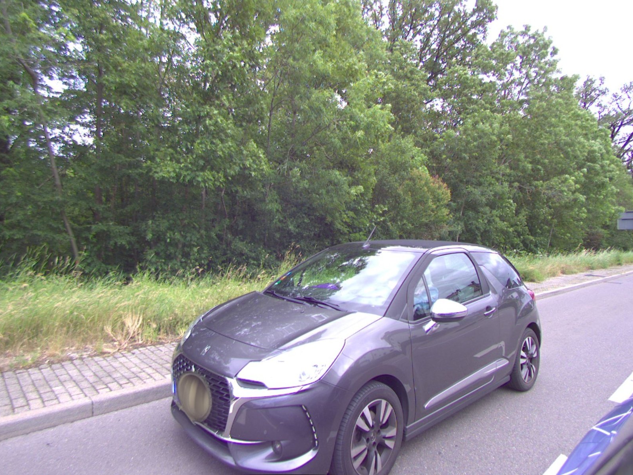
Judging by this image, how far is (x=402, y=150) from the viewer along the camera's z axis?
17.4 m

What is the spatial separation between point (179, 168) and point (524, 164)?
20.6 metres

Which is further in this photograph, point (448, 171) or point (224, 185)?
point (448, 171)

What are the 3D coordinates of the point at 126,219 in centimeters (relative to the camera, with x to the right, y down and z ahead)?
(-664, -59, 1327)

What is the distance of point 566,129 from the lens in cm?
2764

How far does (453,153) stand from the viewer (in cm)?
2359

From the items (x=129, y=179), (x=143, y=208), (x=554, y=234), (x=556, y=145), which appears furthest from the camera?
(x=554, y=234)

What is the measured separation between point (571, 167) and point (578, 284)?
16.9m

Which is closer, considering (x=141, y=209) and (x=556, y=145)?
(x=141, y=209)

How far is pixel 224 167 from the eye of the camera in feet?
34.9

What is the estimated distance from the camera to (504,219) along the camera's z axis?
22753mm

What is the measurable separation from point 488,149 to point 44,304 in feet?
71.9

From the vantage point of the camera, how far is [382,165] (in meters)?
16.9

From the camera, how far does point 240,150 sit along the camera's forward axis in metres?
11.1

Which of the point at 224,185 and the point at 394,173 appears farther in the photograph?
the point at 394,173

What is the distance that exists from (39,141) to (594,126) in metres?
32.5

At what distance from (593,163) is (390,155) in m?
17.3

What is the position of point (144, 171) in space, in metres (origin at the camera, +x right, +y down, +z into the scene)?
(-5.01, -1.82, 11.06)

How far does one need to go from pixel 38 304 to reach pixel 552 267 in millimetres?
16974

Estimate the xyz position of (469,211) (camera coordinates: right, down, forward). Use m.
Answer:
(8.47, -1.40, 22.55)

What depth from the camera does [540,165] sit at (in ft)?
78.4

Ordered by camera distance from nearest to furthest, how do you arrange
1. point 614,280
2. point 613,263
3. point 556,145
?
1. point 614,280
2. point 613,263
3. point 556,145

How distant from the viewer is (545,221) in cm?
2939
